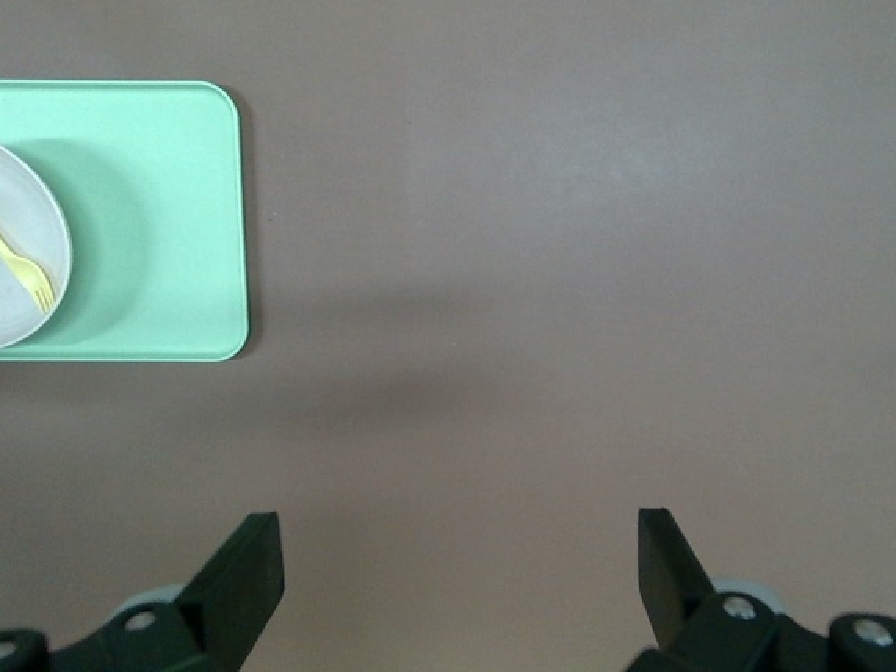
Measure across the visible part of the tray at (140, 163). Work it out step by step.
True span ≈ 26.8 cm
Edge pixels: (122, 82), (122, 361)
Apparent span = 361 - 82 = 279 px
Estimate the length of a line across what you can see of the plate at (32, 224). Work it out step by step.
True span ≈ 6.1 cm
Edge pixels: (10, 246), (71, 246)
Apparent span = 71 - 10 = 61 px
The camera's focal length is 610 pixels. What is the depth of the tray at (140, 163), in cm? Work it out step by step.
Distance = focal length × true span / apparent span = 610 × 26.8 / 279 = 58.6 cm
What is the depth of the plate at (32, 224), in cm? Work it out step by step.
Distance = focal length × true span / apparent span = 610 × 6.1 / 61 = 61.0 cm
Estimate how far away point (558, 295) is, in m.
0.590
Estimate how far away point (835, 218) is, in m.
0.579
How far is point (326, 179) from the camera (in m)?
0.577
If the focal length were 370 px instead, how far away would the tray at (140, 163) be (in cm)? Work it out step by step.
Distance = focal length × true span / apparent span = 370 × 26.8 / 279 = 35.5 cm
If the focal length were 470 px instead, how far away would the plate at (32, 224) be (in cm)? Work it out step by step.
Distance = focal length × true span / apparent span = 470 × 6.1 / 61 = 47.0 cm
